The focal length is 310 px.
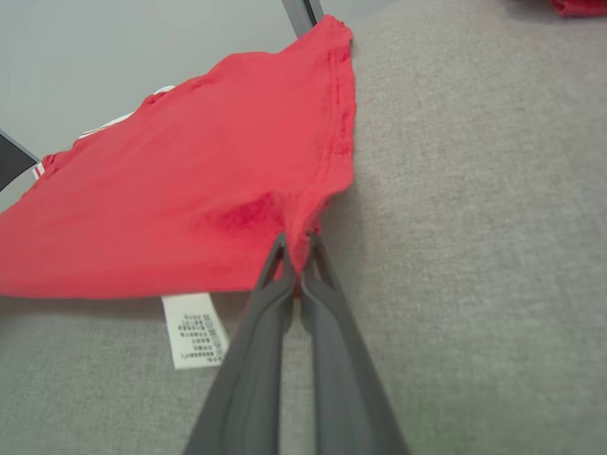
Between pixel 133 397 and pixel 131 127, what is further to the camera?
pixel 131 127

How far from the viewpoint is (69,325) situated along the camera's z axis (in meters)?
0.195

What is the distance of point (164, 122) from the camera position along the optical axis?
0.299m

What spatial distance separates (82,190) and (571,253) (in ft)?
1.100

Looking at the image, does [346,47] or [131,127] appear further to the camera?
[131,127]

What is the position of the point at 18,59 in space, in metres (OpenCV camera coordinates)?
(-0.713, -0.421, 0.734)

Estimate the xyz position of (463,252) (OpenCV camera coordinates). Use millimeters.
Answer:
(62, 10, 121)

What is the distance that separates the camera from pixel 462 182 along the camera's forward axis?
13.8 centimetres

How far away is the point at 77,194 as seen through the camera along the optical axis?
26.6 cm

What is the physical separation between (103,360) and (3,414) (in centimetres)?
8.1

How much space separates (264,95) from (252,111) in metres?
0.021

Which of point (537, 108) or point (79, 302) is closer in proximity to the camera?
point (537, 108)

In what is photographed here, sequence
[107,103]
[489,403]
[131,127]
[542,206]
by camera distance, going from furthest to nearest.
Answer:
[107,103], [131,127], [542,206], [489,403]

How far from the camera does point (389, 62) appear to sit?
0.221m

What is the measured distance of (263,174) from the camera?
0.181m

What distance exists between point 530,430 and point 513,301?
0.039 metres

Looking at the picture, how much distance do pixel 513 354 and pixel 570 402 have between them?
0.018 m

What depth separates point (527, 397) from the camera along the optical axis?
92 millimetres

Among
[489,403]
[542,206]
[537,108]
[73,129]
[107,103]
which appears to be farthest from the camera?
[73,129]

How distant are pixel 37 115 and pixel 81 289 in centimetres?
102.8

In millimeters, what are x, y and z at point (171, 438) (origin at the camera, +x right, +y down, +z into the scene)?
(-56, 89, 129)

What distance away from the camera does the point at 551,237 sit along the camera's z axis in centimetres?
11.2

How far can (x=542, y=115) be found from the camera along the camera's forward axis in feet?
0.466
